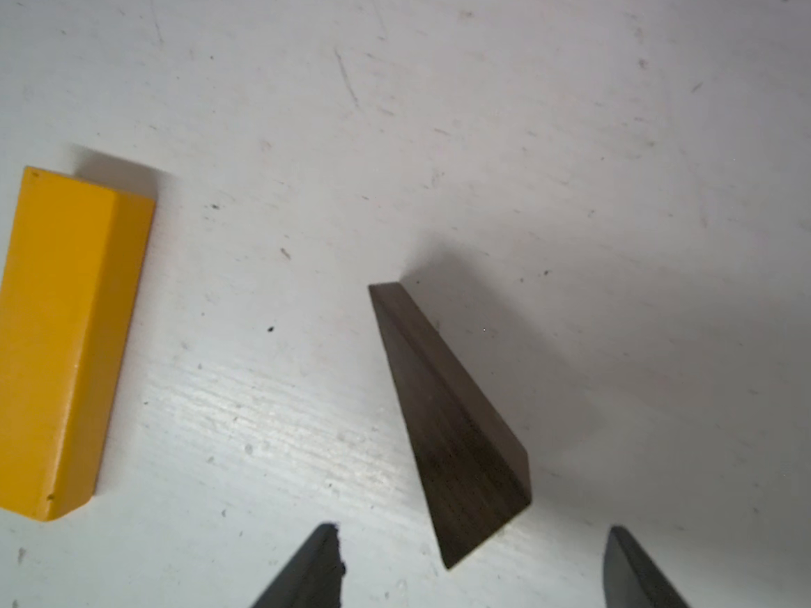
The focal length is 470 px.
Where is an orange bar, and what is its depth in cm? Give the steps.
Position in the image: (83, 224)
Opposite edges: (20, 513), (90, 183)
Span in the image = √((90 − 20)² + (513 − 183)²) = 337 px
True span ≈ 8.9 cm
Distance from the camera = focal length × true span ÷ span in the image = 470 × 8.9 ÷ 337 = 12.4 cm
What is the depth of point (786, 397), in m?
0.129
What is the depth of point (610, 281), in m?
0.131
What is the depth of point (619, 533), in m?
0.091
